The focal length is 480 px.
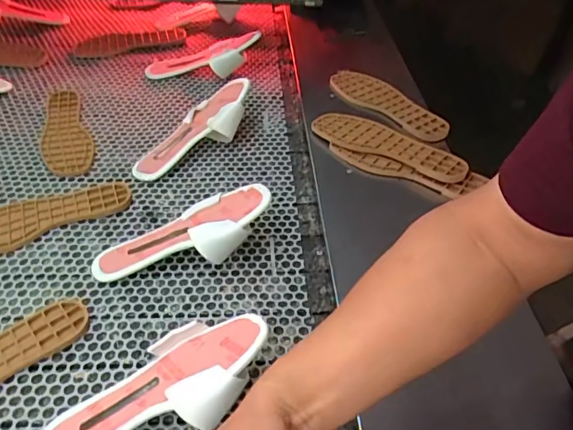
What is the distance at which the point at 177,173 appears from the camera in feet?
2.592

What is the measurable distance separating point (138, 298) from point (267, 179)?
0.292 metres

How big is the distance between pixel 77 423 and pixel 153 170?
0.423m

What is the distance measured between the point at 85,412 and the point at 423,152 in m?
0.604

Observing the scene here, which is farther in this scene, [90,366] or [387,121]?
[387,121]

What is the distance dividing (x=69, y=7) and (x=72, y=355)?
96.1 centimetres

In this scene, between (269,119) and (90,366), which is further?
(269,119)

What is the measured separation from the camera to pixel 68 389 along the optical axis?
0.516 meters

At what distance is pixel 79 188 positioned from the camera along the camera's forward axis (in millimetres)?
744

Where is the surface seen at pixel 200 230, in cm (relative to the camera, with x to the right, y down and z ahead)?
(-11.3, 2.0, 61.6)

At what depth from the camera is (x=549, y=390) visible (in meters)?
0.527

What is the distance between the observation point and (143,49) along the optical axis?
1081mm

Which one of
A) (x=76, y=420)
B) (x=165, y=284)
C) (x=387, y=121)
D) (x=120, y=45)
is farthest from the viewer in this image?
(x=120, y=45)

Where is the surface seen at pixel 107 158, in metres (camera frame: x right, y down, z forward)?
(-0.312, -0.098, 0.808)

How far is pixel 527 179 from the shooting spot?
1.050ft

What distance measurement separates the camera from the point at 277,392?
13.27 inches

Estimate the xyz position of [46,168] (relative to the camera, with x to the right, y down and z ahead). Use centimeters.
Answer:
(-40.3, -7.8, 77.5)

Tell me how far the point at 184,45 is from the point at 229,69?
188mm

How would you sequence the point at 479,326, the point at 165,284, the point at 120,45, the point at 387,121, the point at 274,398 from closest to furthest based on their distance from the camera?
the point at 274,398 → the point at 479,326 → the point at 165,284 → the point at 387,121 → the point at 120,45

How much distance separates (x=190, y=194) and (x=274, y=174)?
143 mm

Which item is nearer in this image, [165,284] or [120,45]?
[165,284]

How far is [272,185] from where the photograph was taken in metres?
0.773

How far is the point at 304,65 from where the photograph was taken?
1.116 metres
